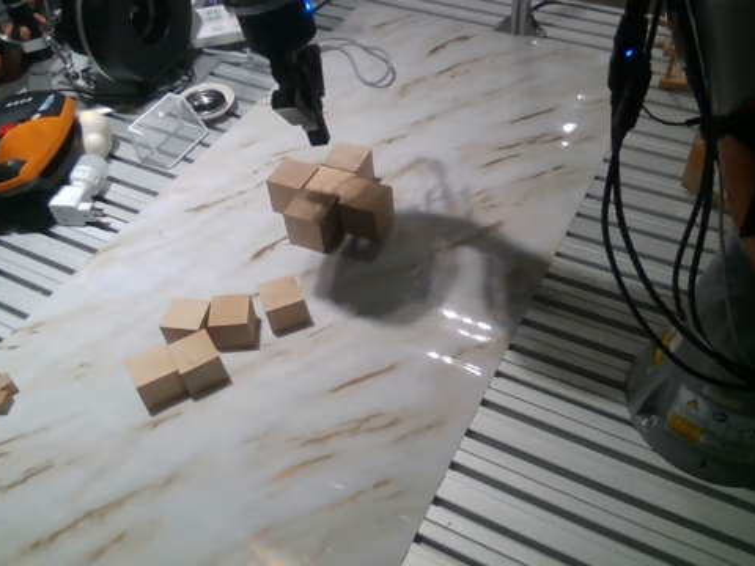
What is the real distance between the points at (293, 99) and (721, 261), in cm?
45.4
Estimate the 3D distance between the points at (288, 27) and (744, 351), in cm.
53.6
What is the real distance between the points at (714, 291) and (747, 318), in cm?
3.9
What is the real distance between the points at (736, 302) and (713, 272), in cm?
3.8
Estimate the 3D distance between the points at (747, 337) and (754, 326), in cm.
1.1
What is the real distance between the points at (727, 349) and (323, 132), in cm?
48.6
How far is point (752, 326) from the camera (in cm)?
66.1
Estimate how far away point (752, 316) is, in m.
0.662
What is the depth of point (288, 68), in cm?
74.6
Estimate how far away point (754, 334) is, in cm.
65.9
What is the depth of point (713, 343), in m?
0.680
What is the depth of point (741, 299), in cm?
67.0
